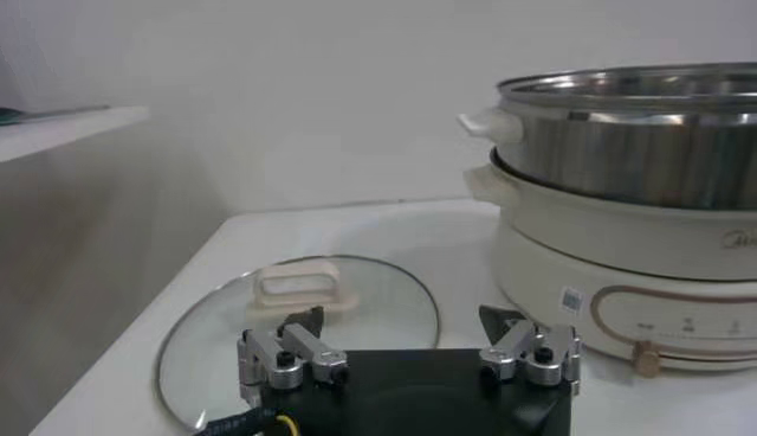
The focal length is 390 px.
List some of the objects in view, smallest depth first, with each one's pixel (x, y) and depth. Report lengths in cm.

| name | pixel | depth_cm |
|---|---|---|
| stainless steel steamer pot | [678, 136] | 24.4 |
| white electric cooker | [653, 288] | 28.8 |
| white wall shelf | [17, 141] | 36.5 |
| glass pot lid | [379, 305] | 43.2 |

